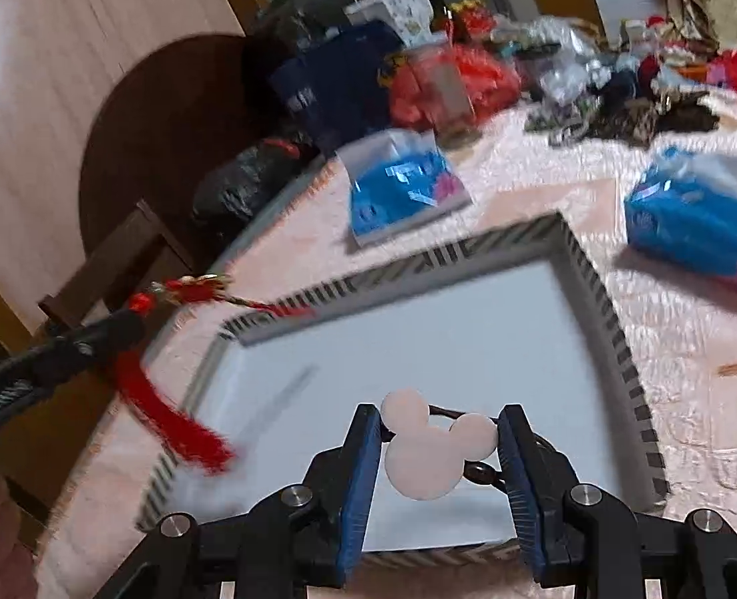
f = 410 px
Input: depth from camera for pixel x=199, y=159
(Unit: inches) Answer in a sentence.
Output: From where the picture was taken, pixel x=199, y=159 is about 51.3 inches away.
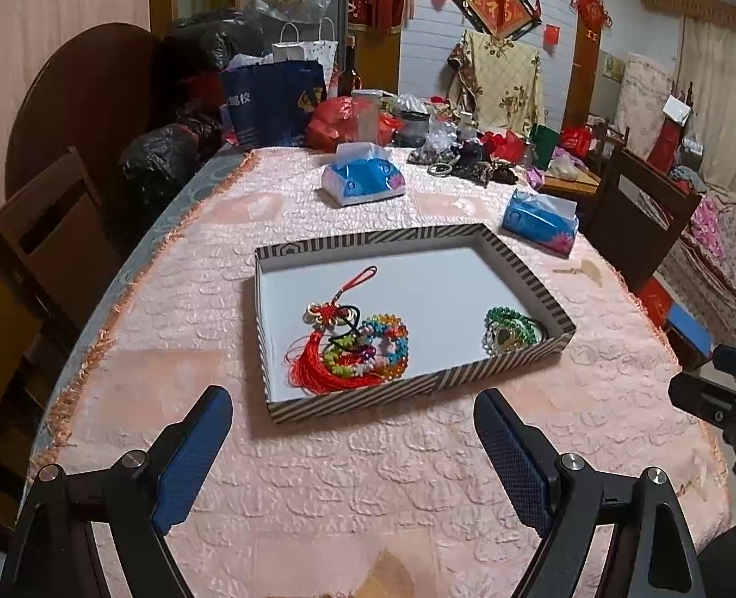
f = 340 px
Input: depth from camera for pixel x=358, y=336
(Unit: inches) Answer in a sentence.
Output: From where the picture was taken, pixel x=358, y=336 is about 13.9 inches away.
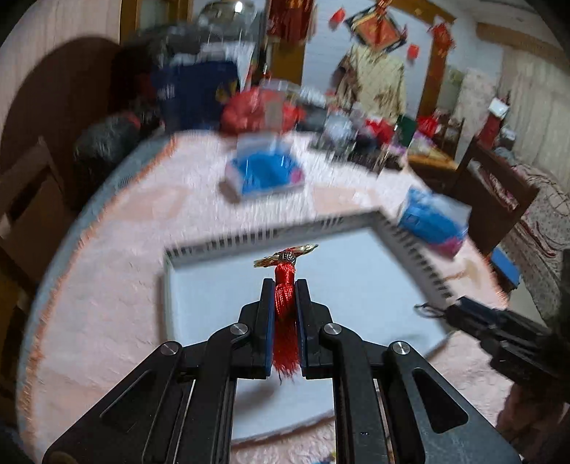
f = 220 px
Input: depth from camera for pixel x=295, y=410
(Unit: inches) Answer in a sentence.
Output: From where the picture was taken, pixel x=295, y=410 is about 6.7 inches away.
